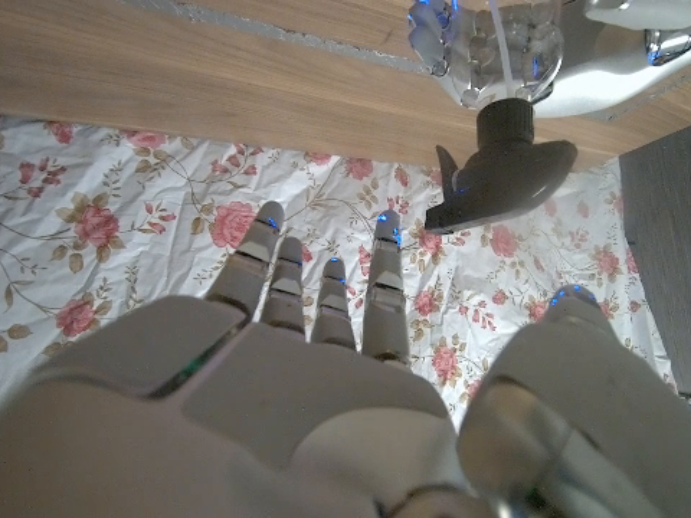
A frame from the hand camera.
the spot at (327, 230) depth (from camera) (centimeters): 63.2
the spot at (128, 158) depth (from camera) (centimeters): 56.0
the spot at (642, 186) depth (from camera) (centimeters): 156.8
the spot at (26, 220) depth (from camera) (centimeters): 51.4
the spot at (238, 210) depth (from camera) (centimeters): 59.6
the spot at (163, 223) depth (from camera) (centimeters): 56.0
